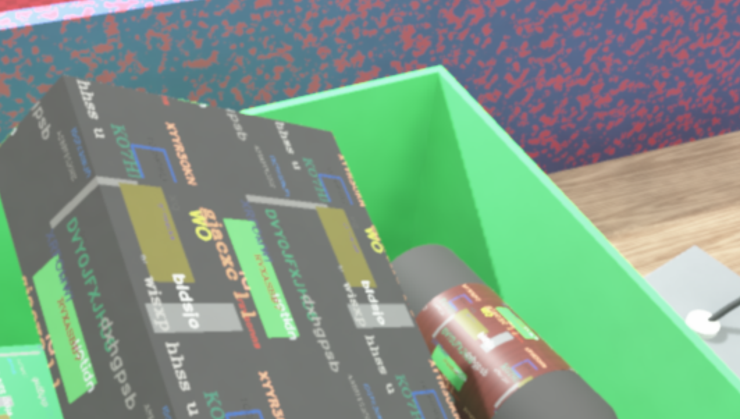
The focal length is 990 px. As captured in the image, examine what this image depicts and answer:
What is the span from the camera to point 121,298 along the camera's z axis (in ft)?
1.10

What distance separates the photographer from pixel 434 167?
2.186ft

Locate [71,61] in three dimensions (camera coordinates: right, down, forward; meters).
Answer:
(-0.199, -0.099, 0.648)

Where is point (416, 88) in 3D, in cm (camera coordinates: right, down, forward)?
(2.9, -7.6, 63.1)

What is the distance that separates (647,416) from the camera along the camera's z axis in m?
0.52

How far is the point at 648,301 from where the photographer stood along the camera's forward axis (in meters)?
0.50

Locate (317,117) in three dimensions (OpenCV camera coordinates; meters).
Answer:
(-0.032, -0.056, 0.607)

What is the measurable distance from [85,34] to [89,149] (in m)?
0.31

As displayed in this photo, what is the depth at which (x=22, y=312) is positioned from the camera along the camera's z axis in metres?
0.59

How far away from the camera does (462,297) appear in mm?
516

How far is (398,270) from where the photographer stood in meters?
0.54

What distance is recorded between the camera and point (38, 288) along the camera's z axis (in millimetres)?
367

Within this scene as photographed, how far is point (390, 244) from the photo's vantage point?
719 millimetres
